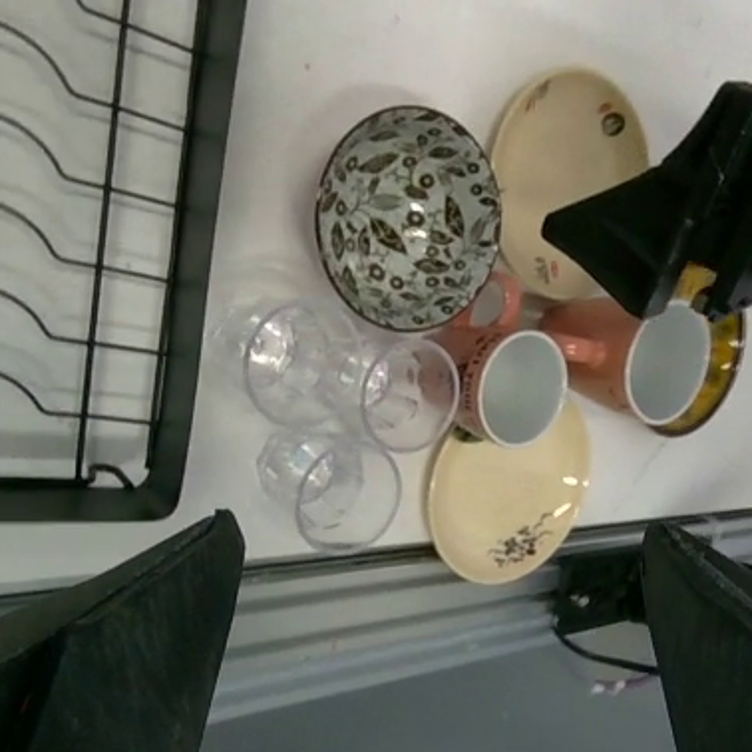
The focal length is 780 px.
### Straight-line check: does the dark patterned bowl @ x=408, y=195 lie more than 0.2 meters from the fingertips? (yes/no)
Yes.

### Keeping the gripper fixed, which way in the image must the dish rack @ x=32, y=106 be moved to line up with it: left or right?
Right.

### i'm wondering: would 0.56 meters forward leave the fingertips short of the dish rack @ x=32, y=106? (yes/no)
No.

